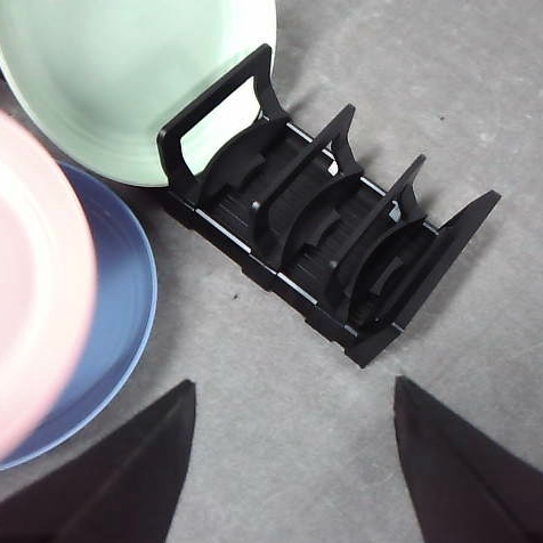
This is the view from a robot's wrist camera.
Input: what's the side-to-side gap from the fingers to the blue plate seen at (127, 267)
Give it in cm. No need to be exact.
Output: It's 11cm to the left.
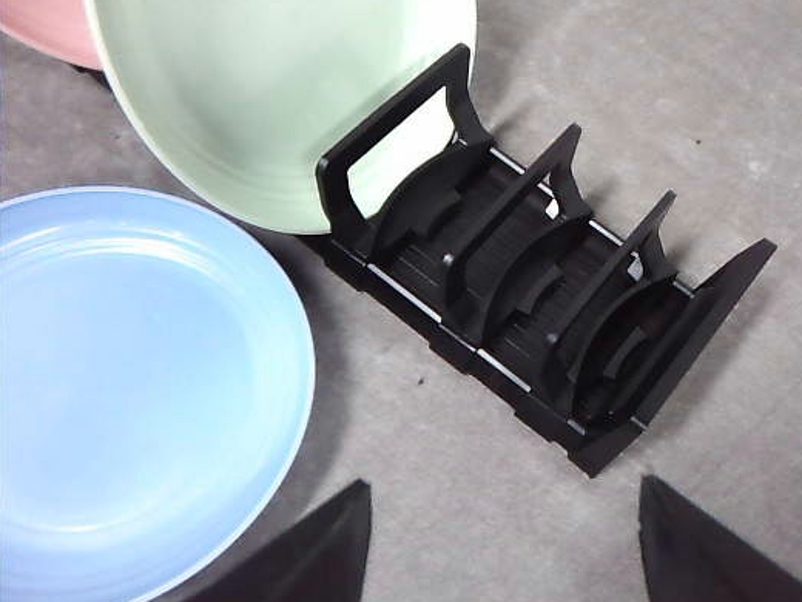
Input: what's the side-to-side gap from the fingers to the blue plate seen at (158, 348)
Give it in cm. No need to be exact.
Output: It's 16cm to the left.
